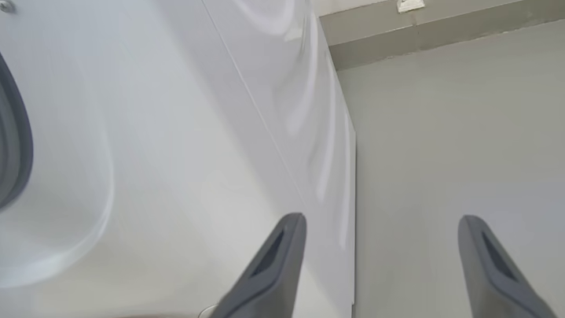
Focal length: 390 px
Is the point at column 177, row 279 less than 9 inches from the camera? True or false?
false

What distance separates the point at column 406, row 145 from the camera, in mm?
650 millimetres

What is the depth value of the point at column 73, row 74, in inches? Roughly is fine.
11 inches

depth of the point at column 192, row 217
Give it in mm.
325 millimetres

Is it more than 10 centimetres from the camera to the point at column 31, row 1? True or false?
true

